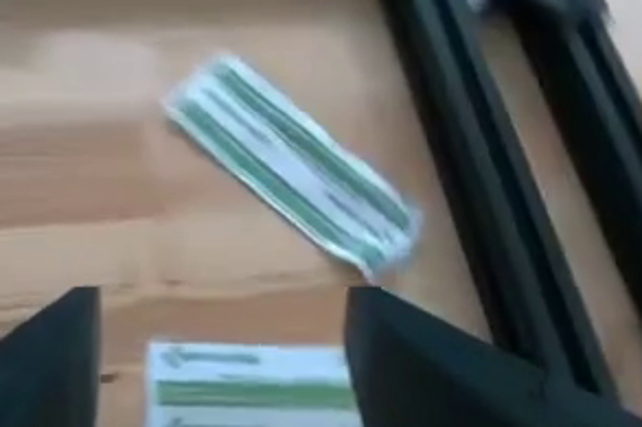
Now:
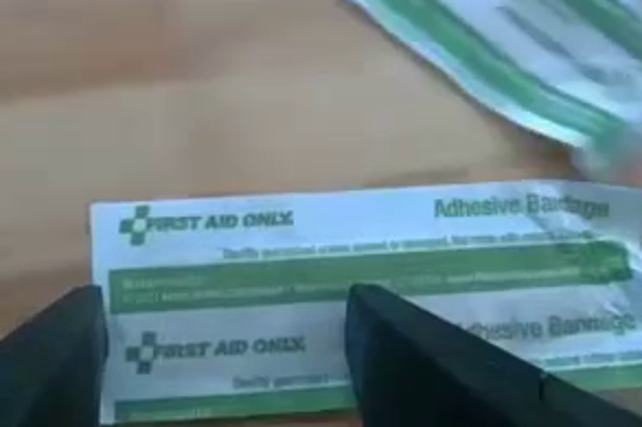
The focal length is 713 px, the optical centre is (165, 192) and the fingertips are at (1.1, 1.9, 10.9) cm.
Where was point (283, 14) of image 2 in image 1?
[212, 189]
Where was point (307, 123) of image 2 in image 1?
[222, 247]
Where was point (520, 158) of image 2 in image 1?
[334, 272]
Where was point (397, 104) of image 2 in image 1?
[270, 240]
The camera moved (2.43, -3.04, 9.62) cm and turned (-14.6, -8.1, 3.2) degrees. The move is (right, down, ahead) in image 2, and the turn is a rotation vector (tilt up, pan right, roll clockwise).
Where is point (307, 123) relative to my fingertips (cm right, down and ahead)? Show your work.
In image 1: (222, 247)
Lens distortion: small
Corrected for the turn = (222, 247) rotated by (14.6, 8.1, -3.2) degrees = (325, 56)
Shift in y = 56 - 123 = -67 px
Pixels from centre = 56 - 192 = -136 px
Depth = (focal length * move down - pixels from centre * move ahead) / shift = (713 * (-3.04) - (-136) * 9.62) / (-67) = (-2167.52 - (-1308.32)) / (-67) = -859.2 / (-67) = 12.8 cm
Right of the camera = (x - centre x) * depth / focal length = (307 - 165) * 12.8 / 713 = 2.5 cm
Down from the camera = (y - centre y) * depth / focal length = (123 - 192) * 12.8 / 713 = -1.2 cm
Offset = (right, down, depth) - fingertips = (2.5, -1.2, 12.8) - (1.1, 1.9, 10.9) = (1.4, -3.1, 1.9) cm
Is that point where the fingertips would close? no
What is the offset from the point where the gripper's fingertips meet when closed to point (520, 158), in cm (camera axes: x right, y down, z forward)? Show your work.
In image 1: (334, 272)
Lens distortion: small
Corrected for the turn = (334, 272) rotated by (14.6, 8.1, -3.2) degrees = (446, 75)
Shift in y = 75 - 158 = -83 px
Pixels from centre = 75 - 192 = -117 px
Depth = (focal length * move down - pixels from centre * move ahead) / shift = (713 * (-3.04) - (-117) * 9.62) / (-83) = (-2167.52 - (-1125.54)) / (-83) = -1041.98 / (-83) = 12.6 cm
Right of the camera = (x - centre x) * depth / focal length = (520 - 165) * 12.6 / 713 = 6.3 cm
Down from the camera = (y - centre y) * depth / focal length = (158 - 192) * 12.6 / 713 = -0.6 cm
Offset = (right, down, depth) - fingertips = (6.3, -0.6, 12.6) - (1.1, 1.9, 10.9) = (5.2, -2.5, 1.7) cm
Is that point where the fingertips would close? no
